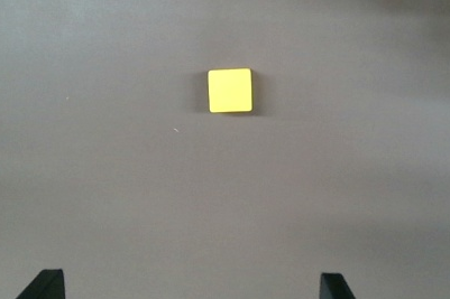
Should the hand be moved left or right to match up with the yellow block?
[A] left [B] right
B
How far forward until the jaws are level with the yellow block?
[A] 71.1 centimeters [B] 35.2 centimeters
B
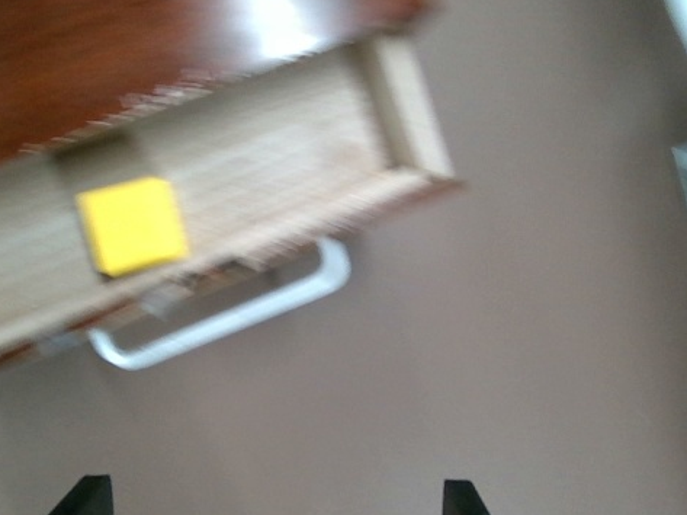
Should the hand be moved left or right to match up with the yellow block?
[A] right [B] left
B
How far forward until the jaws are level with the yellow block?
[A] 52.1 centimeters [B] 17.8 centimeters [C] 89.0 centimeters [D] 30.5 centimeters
B
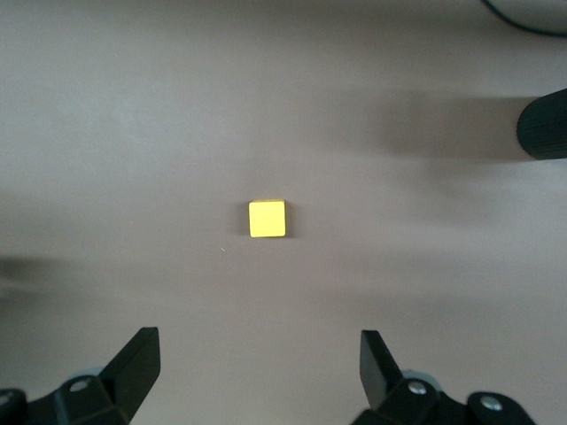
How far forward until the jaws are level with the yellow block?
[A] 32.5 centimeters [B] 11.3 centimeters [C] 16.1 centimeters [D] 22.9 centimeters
A
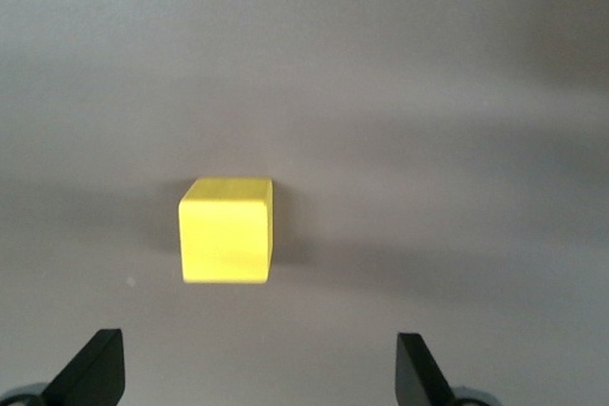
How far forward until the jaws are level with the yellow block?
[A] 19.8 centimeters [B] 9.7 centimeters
B
